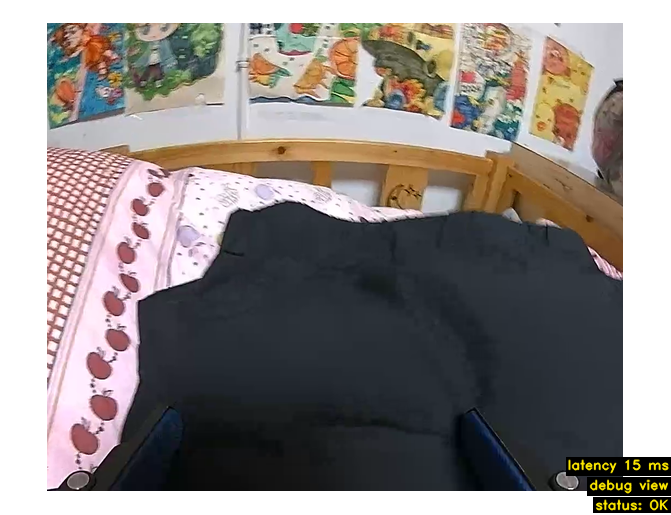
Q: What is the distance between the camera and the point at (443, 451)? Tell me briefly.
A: 9.7 centimetres.
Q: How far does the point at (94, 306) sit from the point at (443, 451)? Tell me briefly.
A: My estimate is 22.5 centimetres.
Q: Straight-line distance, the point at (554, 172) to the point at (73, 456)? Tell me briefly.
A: Straight line: 100.4 centimetres.
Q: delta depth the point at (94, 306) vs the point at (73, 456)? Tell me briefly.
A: Around 7.2 centimetres, I think.
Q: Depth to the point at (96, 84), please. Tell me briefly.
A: The camera is 60.7 centimetres from the point at (96, 84).
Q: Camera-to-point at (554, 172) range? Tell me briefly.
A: I'd say 72.9 centimetres.
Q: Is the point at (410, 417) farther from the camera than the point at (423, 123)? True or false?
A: False
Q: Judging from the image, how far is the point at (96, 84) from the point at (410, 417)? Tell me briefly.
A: About 94.5 centimetres apart.
